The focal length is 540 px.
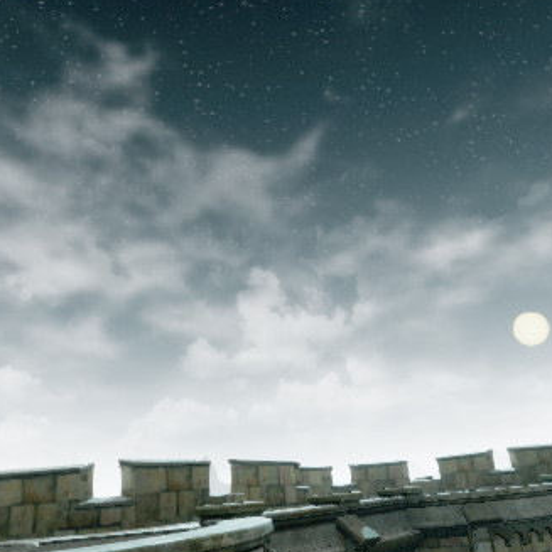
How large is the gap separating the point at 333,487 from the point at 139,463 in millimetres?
11984

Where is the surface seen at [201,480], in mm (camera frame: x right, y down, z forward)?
(-1910, 5421, 13658)

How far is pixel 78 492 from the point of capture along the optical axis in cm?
1180

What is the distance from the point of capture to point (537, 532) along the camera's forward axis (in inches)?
556

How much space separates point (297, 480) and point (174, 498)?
5.76 meters

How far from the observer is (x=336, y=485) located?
22.3m

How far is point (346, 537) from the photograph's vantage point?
1122cm

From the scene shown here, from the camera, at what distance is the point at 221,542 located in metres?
5.59

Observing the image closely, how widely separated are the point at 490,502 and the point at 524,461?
26.3ft

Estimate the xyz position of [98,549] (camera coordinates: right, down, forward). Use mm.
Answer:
(-1565, 2463, 4636)

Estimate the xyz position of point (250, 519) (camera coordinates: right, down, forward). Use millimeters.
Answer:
(-397, 3978, 8383)

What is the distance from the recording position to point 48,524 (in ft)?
38.1

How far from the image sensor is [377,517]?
12.8 meters

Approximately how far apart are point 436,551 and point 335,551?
4.38m

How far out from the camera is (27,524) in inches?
459

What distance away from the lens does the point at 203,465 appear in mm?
13821

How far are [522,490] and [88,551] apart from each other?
13163mm
